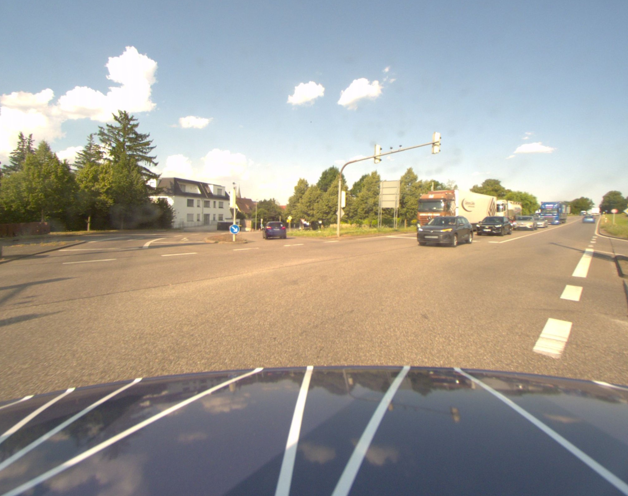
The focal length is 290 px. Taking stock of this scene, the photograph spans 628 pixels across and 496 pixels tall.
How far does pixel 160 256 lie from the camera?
11.9 m

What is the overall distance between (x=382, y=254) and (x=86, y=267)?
11.2 m

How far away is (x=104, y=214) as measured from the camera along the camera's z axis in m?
33.8

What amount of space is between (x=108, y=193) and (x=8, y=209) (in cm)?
942

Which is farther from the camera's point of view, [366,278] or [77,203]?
[77,203]

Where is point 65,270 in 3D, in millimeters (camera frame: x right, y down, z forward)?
(-7742, 673, 8936)

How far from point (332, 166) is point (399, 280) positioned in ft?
196

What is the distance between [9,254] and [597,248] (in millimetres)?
27722

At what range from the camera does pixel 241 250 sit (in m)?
14.3

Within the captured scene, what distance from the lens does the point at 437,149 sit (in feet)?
50.6

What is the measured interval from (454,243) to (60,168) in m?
31.8

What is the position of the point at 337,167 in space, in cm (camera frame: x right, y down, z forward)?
(554, -1876, 6534)

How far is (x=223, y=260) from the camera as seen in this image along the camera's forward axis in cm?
1112

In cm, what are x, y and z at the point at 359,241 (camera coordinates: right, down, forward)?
(323, -54, 2021)

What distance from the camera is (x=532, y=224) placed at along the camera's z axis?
31094mm

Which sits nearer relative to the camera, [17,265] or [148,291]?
[148,291]

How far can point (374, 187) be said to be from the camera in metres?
43.2

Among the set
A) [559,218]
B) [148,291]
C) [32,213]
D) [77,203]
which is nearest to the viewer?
[148,291]

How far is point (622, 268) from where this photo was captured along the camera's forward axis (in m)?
9.22

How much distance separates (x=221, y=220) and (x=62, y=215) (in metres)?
36.1

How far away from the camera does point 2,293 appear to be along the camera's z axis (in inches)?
250

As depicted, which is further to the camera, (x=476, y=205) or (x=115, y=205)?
(x=115, y=205)

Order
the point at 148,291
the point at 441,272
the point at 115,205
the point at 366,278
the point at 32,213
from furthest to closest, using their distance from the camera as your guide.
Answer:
the point at 115,205
the point at 32,213
the point at 441,272
the point at 366,278
the point at 148,291
